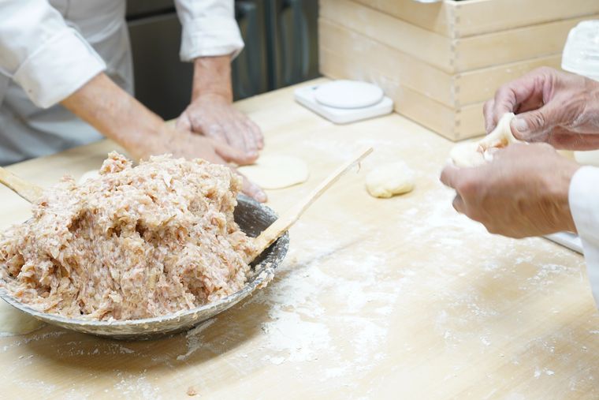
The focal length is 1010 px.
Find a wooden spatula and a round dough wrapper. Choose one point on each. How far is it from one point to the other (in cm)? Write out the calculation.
Wooden spatula: at (301, 206), depth ≈ 130.0 cm
Round dough wrapper: at (277, 171), depth ≈ 158.3 cm
Difference across the image ≈ 6.5 cm
Depth difference = 158.3 - 130.0 = 28.3 cm
Total distance = sqrt(difference across the image^2 + depth difference^2) = sqrt(6.5^2 + 28.3^2) = 29.0 cm
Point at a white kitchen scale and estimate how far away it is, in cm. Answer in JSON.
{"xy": [344, 100], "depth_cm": 179.6}
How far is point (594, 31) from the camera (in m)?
1.51
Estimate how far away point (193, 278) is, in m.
1.20
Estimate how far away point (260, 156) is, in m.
1.65
